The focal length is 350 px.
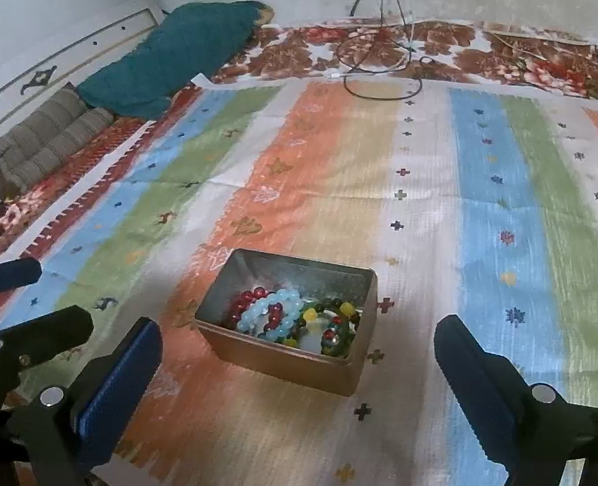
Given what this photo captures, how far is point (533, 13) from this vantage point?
0.70 metres

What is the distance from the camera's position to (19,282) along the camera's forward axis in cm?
17.8

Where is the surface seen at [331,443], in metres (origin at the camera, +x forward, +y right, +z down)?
(0.250, 0.025, 0.161)

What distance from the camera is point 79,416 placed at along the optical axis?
0.06 m

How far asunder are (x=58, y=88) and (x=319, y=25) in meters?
0.85

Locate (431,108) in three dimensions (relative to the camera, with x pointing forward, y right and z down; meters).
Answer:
(0.611, 0.254, -0.258)

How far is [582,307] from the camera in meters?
0.28

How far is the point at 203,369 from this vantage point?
0.32 m

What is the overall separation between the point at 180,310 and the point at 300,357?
17.0 centimetres

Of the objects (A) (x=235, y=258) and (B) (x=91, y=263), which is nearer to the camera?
(A) (x=235, y=258)

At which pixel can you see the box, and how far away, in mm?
[299, 366], 267 mm

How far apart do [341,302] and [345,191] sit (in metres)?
0.20

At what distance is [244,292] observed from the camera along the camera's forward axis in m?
0.36

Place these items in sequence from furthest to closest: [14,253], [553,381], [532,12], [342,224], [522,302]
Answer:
1. [532,12]
2. [14,253]
3. [342,224]
4. [522,302]
5. [553,381]

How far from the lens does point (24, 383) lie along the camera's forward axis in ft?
1.01

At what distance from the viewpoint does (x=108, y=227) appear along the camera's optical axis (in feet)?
1.66

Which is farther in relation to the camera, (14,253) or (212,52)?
(212,52)

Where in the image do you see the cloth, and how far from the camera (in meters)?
(420, 197), 0.442 meters

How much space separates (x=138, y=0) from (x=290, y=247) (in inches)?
48.99
